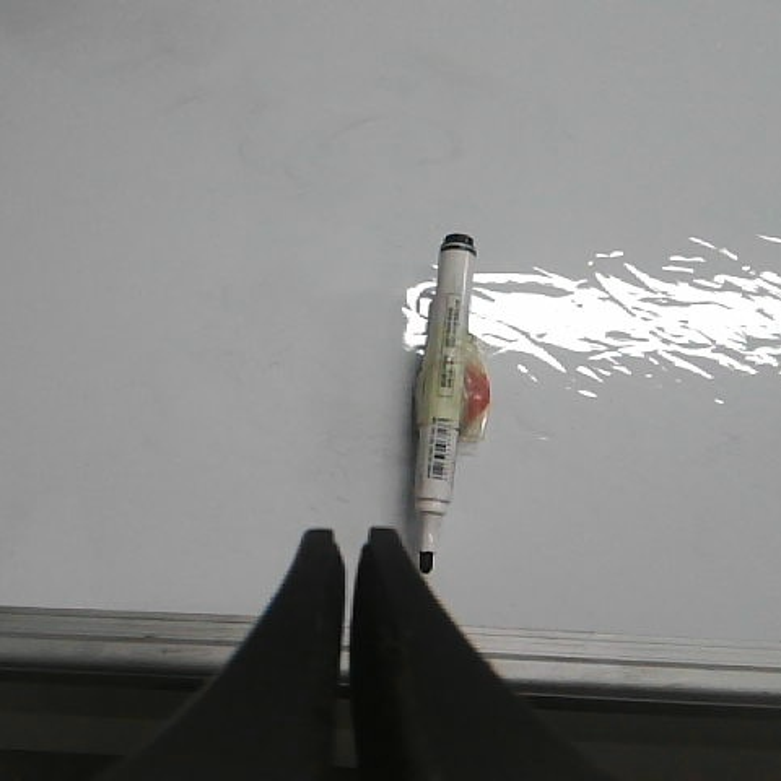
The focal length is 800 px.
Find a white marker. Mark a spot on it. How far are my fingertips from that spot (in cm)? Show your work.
Where the fingertips would meet: at (348, 586), depth ≈ 11.6 cm
White marker: at (441, 375), depth ≈ 31.8 cm
Forward = object depth - fingertip depth = 31.8 - 11.6 = 20.2 cm
Right of the fingertips ≈ 3.6 cm
Down from the fingertips ≈ -2.6 cm
Distance = sqrt(forward^2 + right^2 + down^2) = sqrt(20.2^2 + 3.6^2 + (-2.6)^2) = 20.7 cm
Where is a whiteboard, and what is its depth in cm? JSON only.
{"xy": [139, 231], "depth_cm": 37.1}
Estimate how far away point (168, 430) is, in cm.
33.1
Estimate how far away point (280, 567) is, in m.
0.310
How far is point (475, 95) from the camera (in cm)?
40.9
